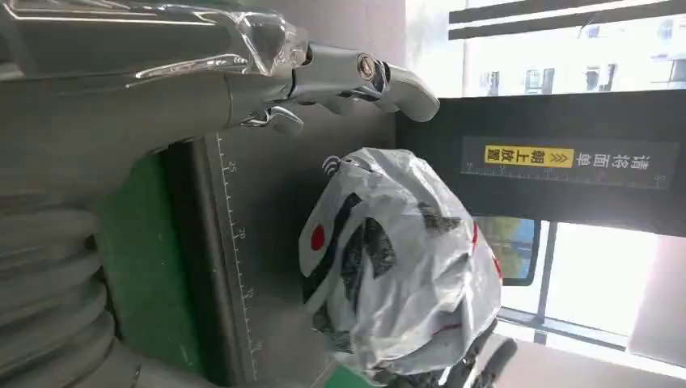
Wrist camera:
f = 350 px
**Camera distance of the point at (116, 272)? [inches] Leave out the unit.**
8.3

